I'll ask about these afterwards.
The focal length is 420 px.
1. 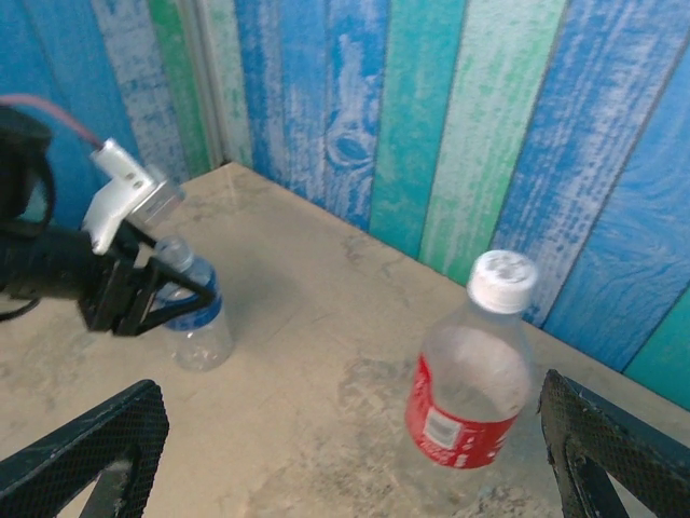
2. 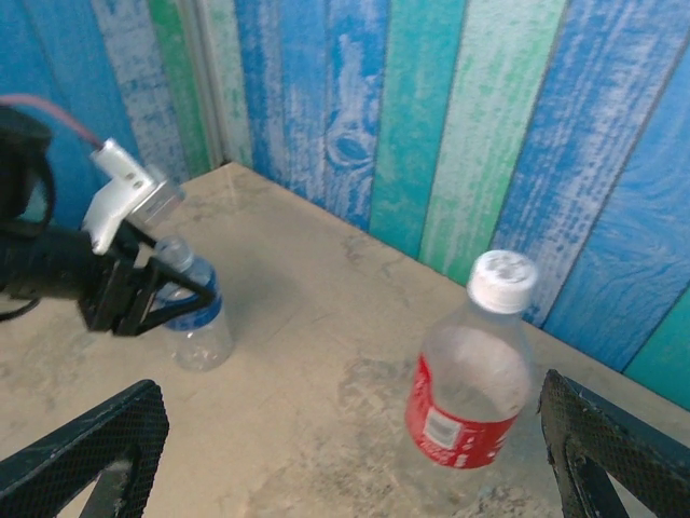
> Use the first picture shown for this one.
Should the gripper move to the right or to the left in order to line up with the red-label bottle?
right
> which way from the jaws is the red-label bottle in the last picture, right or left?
right
